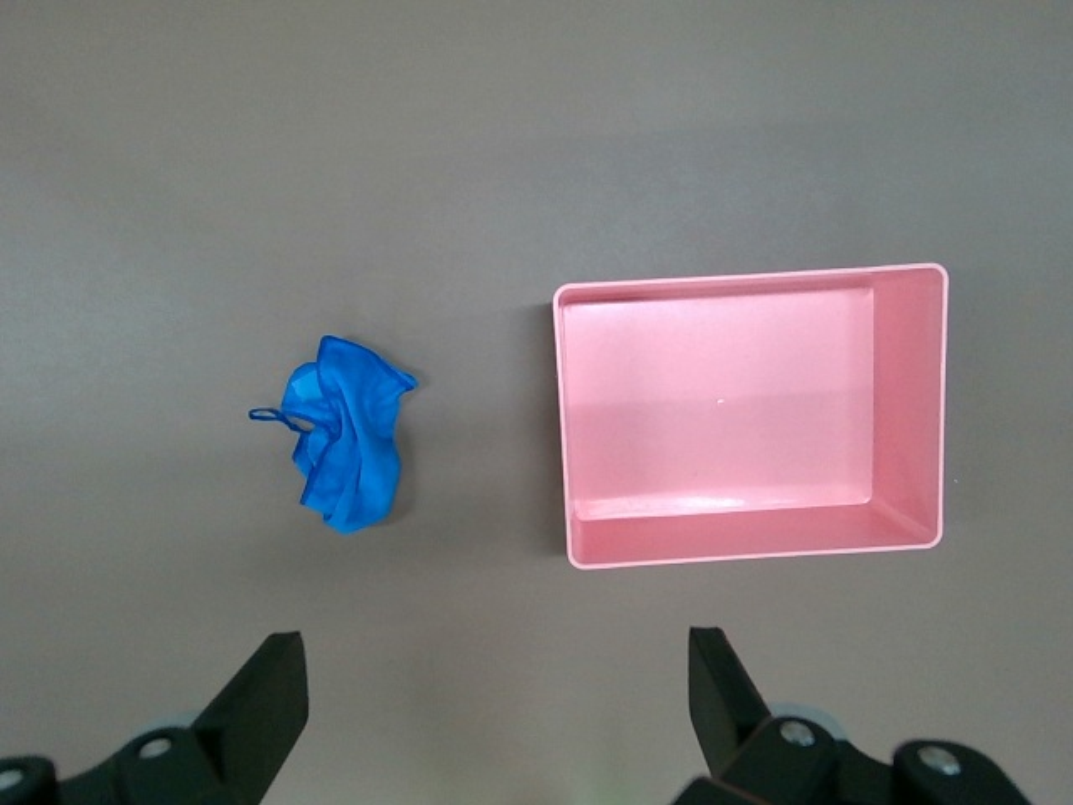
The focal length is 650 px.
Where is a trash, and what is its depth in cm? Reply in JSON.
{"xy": [341, 403], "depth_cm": 60.9}
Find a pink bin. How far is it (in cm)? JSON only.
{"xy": [750, 418], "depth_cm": 63.3}
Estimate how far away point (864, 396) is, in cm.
63.0
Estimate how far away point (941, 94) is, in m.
0.592
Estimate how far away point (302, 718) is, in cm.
14.9
